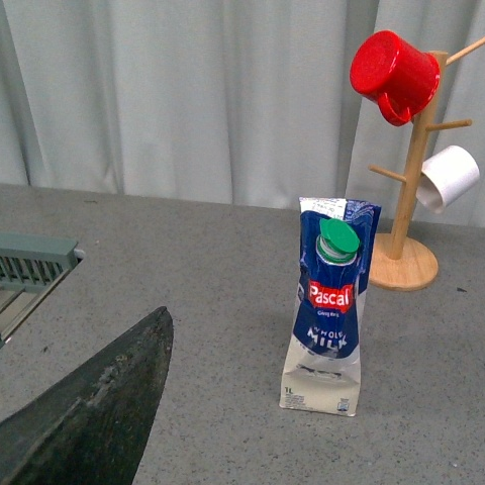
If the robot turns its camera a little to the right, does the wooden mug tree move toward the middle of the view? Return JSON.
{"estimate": "yes"}
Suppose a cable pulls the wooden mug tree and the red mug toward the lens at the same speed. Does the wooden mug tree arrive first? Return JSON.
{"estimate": "no"}
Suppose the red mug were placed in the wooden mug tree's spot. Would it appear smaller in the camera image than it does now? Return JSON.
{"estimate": "yes"}
